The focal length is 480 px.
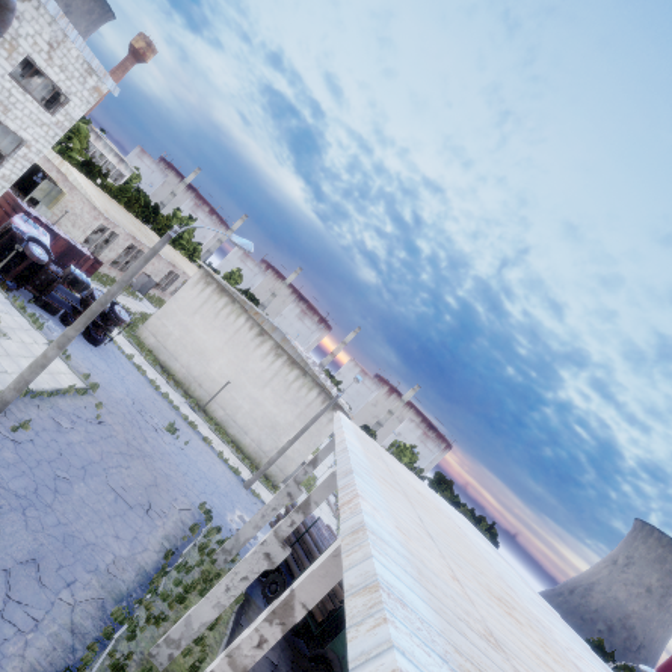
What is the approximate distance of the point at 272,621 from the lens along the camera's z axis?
731 centimetres

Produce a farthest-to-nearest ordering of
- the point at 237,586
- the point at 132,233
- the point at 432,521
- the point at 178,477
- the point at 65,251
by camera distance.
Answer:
1. the point at 132,233
2. the point at 65,251
3. the point at 178,477
4. the point at 237,586
5. the point at 432,521

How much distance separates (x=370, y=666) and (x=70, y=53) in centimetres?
2252

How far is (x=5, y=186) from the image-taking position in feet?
65.7

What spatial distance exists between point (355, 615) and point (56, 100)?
2391 cm

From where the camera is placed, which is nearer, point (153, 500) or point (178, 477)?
point (153, 500)

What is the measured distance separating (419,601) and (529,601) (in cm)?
789

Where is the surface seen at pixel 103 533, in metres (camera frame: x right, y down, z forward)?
(-7.81, 6.62, 15.36)

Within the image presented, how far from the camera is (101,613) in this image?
41.5ft

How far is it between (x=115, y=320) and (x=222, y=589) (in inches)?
777

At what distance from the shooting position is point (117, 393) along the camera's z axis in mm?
25629

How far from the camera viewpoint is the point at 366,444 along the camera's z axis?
49.6ft

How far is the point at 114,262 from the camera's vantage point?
47588mm

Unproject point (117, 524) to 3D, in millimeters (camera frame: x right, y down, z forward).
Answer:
(-7817, 6707, 16360)

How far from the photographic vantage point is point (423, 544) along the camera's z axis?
6.63 metres

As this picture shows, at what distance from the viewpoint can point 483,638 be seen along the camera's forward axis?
4.55 meters

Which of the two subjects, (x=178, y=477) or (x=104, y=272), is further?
(x=104, y=272)

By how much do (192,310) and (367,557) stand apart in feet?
116

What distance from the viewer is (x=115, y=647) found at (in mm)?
12182

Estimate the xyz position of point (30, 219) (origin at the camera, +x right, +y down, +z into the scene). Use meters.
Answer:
(-17.25, -6.52, 25.73)

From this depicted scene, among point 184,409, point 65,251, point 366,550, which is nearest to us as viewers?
point 366,550

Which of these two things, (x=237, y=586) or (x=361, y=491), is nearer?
(x=361, y=491)

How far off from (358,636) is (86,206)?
144 ft
